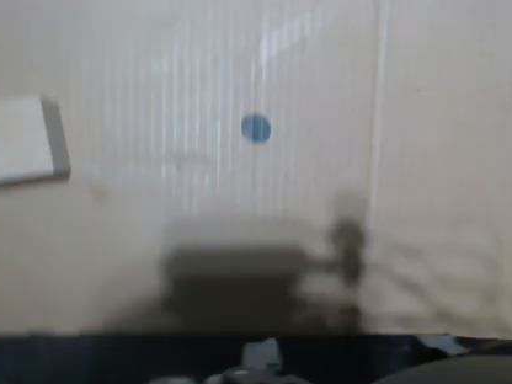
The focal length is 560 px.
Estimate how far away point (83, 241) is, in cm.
40.2
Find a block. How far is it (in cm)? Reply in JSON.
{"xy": [11, 127], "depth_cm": 34.0}
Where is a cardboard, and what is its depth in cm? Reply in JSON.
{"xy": [403, 88], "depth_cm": 40.9}
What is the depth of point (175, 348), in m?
0.419
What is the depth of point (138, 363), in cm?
41.8
